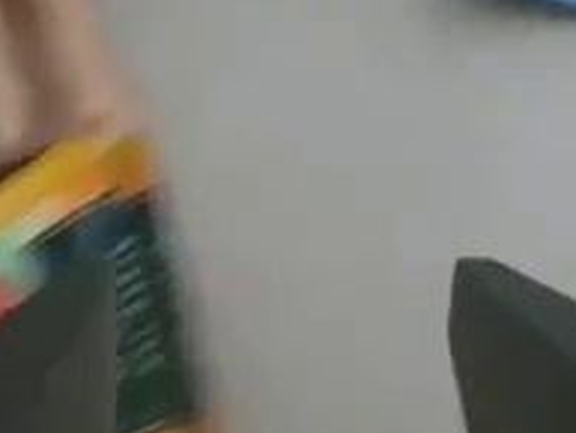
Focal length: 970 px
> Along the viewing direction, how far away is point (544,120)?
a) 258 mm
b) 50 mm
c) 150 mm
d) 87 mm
a
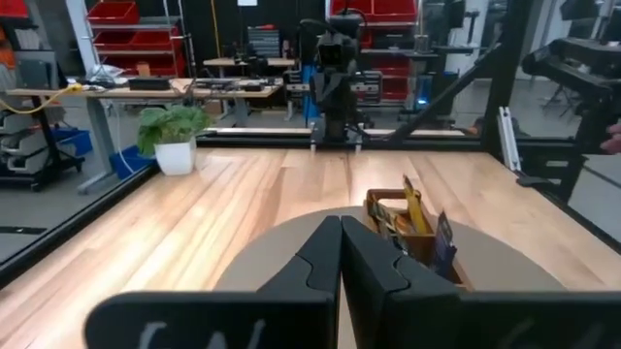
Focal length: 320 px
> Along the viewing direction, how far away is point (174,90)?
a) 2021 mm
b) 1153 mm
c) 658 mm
a
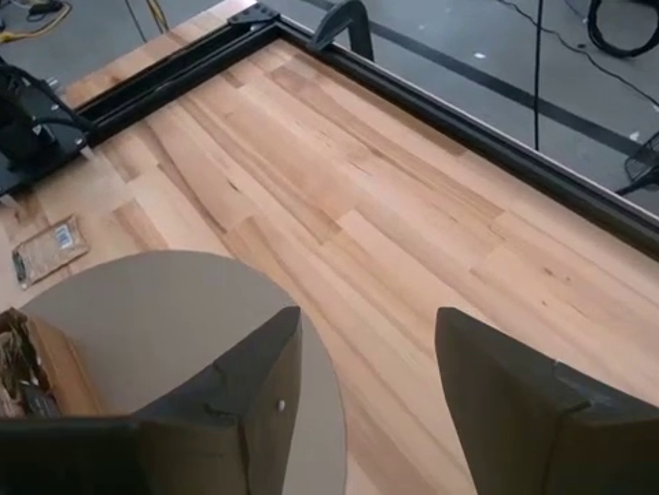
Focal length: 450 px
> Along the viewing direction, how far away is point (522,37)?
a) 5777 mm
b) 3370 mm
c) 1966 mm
c
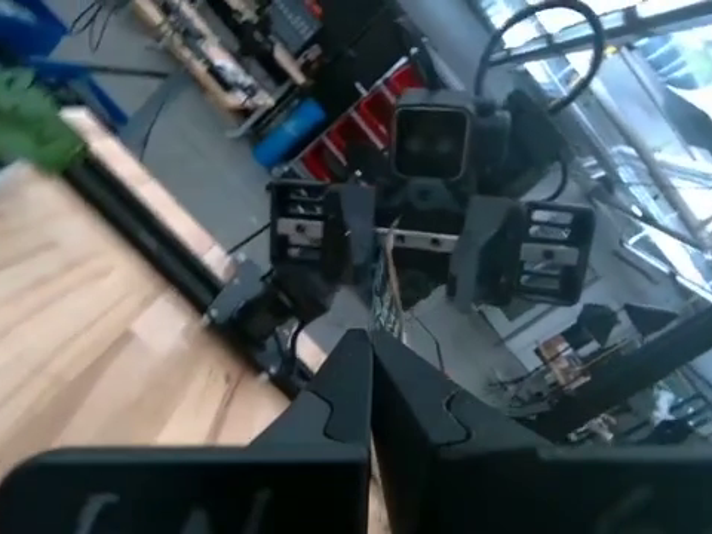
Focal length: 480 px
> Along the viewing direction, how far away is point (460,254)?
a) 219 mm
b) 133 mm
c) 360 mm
a
